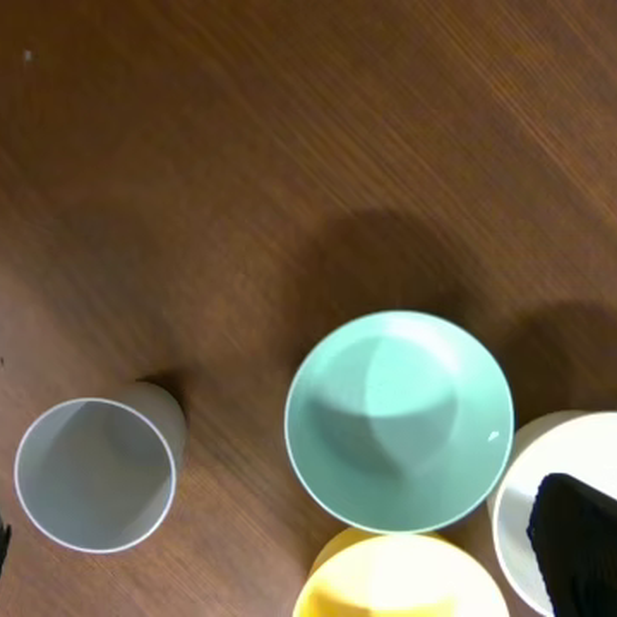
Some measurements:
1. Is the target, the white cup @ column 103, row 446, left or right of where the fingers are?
left
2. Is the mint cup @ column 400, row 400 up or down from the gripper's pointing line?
down
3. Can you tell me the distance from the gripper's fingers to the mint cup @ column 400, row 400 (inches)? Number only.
10.1
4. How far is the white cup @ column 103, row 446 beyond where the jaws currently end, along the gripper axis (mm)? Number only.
203
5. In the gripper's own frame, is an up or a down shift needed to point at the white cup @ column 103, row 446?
down
